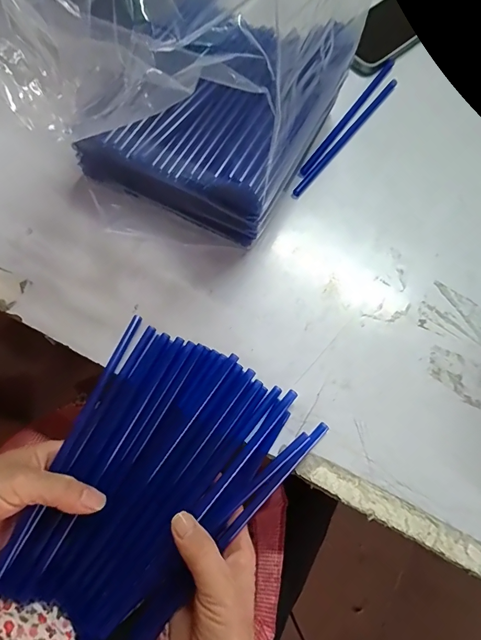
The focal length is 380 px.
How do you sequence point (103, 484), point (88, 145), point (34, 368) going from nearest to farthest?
point (103, 484) → point (88, 145) → point (34, 368)

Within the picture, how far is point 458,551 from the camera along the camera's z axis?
12.04 inches

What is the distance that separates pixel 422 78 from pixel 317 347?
396mm

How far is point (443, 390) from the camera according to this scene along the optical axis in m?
0.354

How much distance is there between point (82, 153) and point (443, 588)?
47.02 inches

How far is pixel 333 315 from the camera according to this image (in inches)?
14.70

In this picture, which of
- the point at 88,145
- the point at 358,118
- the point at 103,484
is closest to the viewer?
the point at 103,484

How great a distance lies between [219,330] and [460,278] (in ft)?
0.828

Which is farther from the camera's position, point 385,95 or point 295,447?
point 385,95

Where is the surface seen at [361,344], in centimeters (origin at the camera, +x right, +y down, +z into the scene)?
(11.5, 2.4, 36.4)

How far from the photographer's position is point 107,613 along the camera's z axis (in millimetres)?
265

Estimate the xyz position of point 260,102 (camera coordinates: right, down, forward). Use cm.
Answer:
(1.4, -15.1, 26.5)

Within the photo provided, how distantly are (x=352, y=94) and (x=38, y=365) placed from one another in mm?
1132

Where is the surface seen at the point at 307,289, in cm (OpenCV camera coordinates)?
(6.6, -3.0, 38.2)

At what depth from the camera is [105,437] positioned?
30.8 centimetres

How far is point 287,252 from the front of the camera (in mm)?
396

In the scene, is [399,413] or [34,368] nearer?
[399,413]

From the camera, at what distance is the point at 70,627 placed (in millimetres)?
270

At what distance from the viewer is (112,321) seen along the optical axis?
0.365m

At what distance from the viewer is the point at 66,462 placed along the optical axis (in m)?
0.294

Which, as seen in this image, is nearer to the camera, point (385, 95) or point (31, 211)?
point (31, 211)

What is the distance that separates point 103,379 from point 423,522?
0.290 metres

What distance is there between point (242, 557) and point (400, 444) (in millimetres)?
163
